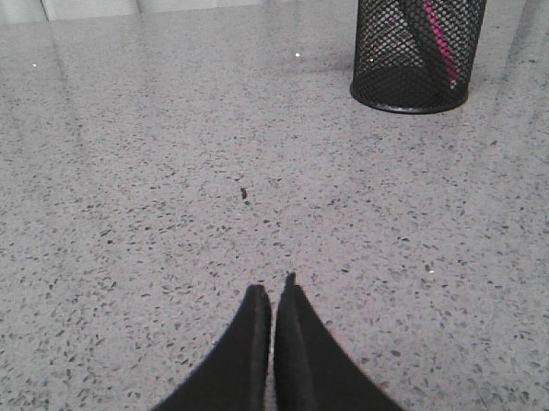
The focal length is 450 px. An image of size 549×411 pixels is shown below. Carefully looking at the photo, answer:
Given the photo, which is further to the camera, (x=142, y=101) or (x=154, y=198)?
(x=142, y=101)

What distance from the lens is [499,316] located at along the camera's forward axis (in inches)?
6.57

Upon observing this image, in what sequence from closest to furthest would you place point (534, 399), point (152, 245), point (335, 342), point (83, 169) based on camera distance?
point (335, 342) < point (534, 399) < point (152, 245) < point (83, 169)

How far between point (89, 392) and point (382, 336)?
3.93 inches

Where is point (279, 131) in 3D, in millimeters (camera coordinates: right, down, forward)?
(3, -47, 289)

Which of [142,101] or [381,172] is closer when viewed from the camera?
[381,172]

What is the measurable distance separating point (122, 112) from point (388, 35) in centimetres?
18.8

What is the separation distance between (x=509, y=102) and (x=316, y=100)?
0.13 meters

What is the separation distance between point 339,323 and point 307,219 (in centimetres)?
6.1

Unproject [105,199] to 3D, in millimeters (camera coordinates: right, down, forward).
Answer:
(-88, -3, 237)

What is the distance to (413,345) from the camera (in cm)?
15.9

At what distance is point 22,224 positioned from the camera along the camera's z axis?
0.22m

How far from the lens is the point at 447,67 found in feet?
0.94

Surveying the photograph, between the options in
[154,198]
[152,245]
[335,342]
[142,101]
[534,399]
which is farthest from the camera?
[142,101]

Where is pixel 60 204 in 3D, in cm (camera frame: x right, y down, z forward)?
(-11.0, -0.1, 23.5)

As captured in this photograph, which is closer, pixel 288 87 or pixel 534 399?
pixel 534 399

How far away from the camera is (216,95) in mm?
341

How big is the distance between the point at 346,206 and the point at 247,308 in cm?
13.3

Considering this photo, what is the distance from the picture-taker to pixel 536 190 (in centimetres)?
22.7

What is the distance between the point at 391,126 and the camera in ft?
0.94

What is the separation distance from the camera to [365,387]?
0.07m

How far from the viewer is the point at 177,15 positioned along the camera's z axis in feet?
1.77

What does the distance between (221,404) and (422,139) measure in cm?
23.7
